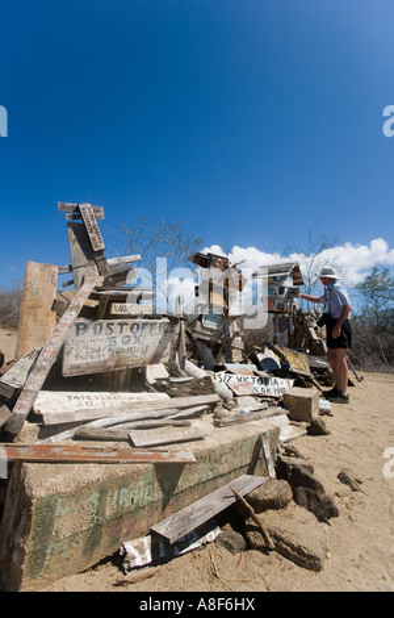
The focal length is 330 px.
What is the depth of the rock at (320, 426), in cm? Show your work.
Opposite edges: (307, 431), (329, 431)
Actual span ≈ 32.3 cm
Span in the image = 329 - 307 = 22 px
Distance from the camera = focal length * actual span / span in the image = 330 * 32.3 / 22 = 484.5 cm
